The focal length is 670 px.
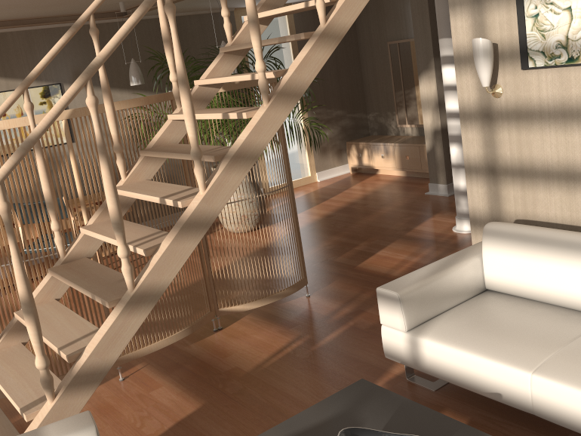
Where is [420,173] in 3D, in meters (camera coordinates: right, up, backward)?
(1.66, 0.57, -8.43)

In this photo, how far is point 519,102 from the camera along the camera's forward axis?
3.67m

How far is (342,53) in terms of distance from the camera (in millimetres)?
9237

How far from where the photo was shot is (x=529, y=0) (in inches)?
135

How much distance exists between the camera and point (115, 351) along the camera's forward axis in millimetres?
2909

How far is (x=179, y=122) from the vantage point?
398 cm

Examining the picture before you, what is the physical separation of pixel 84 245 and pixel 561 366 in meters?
2.49

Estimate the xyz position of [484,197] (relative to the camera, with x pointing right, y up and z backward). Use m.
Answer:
(1.19, 0.13, -4.05)

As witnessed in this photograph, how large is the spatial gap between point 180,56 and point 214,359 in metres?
2.03

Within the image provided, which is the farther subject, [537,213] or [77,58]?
[77,58]

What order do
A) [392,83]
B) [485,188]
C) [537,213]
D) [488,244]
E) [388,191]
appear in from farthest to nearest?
[392,83], [388,191], [485,188], [537,213], [488,244]

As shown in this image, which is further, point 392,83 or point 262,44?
point 392,83

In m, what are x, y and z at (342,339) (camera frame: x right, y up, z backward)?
(0.33, -0.75, -4.19)

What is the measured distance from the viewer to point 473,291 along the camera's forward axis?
3524mm

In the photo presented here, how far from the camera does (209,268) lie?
455cm

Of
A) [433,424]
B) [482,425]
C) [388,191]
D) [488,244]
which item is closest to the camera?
[433,424]

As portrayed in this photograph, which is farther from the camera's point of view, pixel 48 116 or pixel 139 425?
pixel 139 425

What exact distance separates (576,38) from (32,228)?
121 inches

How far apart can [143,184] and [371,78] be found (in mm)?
6223

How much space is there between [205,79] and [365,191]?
450 cm

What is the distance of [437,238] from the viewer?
588 cm

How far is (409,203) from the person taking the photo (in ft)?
23.8

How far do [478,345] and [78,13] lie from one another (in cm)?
566
